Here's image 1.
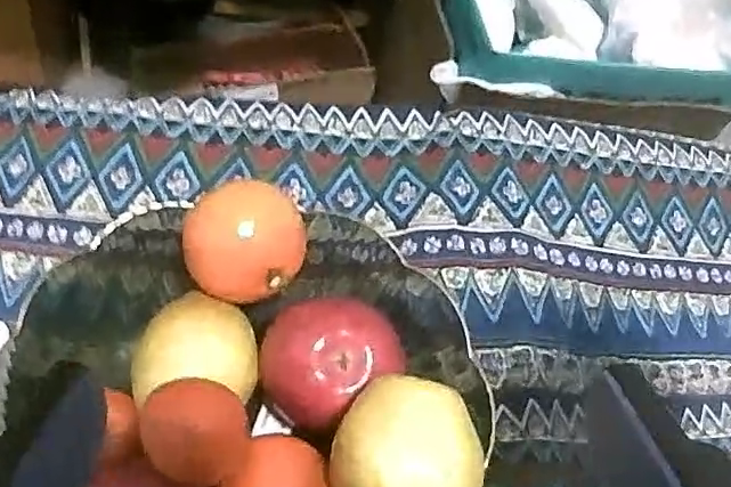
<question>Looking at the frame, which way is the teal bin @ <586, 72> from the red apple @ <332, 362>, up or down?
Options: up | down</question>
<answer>up</answer>
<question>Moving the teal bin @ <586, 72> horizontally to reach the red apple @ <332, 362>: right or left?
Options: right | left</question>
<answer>left</answer>
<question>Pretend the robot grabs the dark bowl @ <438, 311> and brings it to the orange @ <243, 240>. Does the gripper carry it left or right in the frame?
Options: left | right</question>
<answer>left</answer>
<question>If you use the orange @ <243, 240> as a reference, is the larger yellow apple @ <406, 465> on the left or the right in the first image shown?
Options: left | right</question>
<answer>right</answer>
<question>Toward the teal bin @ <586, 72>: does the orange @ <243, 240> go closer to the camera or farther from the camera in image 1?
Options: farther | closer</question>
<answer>farther</answer>
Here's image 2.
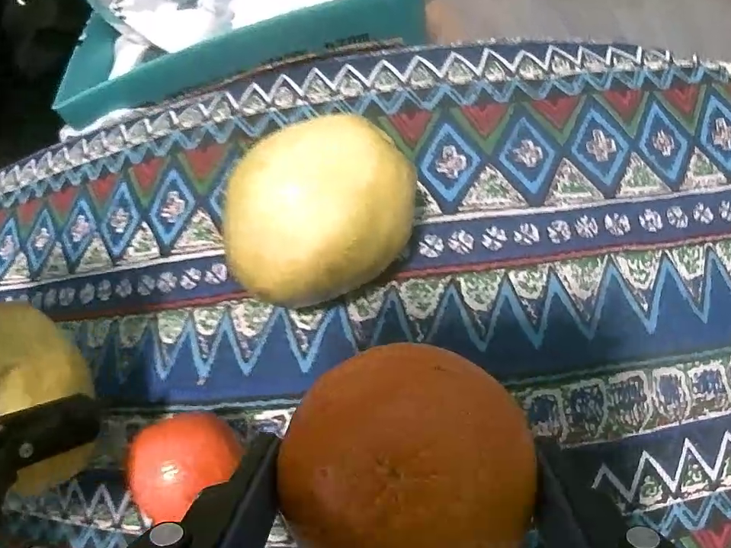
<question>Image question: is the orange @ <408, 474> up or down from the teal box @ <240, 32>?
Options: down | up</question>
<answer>down</answer>
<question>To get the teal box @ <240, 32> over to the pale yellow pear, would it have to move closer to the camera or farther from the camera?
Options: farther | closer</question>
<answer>closer</answer>
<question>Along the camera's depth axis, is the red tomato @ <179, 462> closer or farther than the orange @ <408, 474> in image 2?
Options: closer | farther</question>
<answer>farther</answer>
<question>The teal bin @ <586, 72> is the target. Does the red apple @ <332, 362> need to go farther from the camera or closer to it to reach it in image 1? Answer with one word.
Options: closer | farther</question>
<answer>farther</answer>
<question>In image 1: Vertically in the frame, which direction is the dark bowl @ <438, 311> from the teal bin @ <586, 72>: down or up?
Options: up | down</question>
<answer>down</answer>
